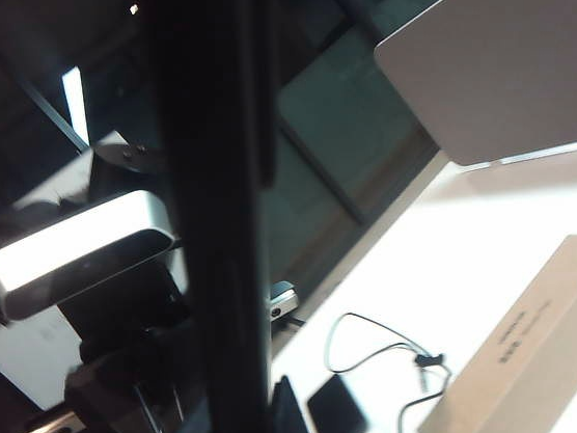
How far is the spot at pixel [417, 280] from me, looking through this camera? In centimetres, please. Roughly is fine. Around 85 cm.
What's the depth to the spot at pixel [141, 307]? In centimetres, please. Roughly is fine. Around 26 cm.
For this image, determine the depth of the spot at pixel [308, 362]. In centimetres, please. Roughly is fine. Around 90 cm.
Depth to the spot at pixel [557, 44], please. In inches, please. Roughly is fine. Around 27 in.
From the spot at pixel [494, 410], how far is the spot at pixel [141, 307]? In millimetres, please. Around 341 mm.
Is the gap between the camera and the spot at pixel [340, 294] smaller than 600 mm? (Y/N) N.
